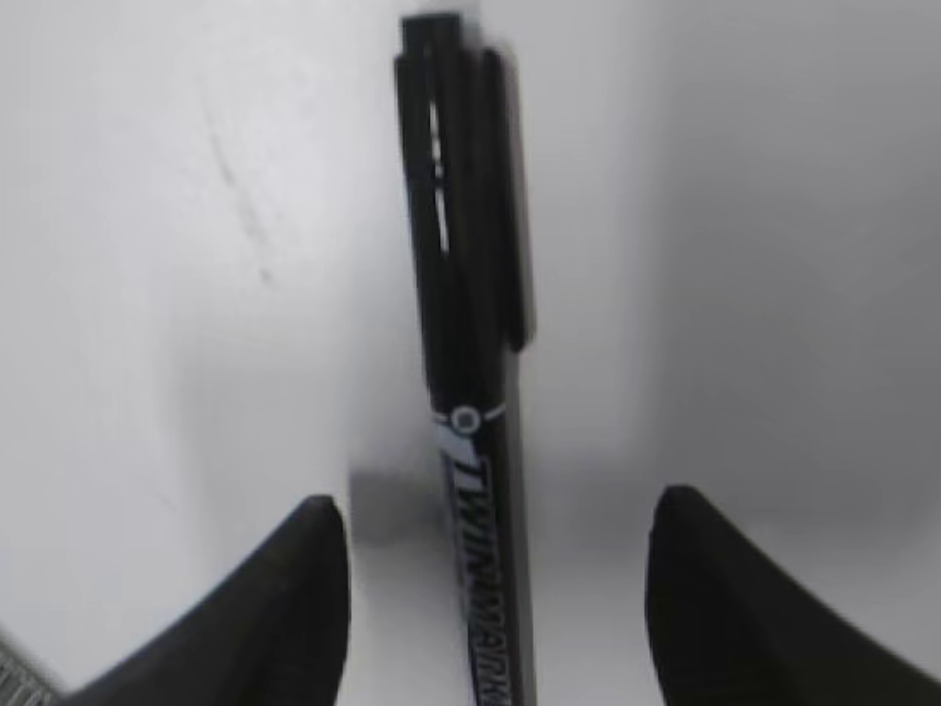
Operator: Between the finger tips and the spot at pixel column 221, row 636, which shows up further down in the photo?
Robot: the spot at pixel column 221, row 636
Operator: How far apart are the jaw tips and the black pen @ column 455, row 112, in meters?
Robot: 0.061 m
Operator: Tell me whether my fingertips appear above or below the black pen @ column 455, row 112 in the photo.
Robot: below
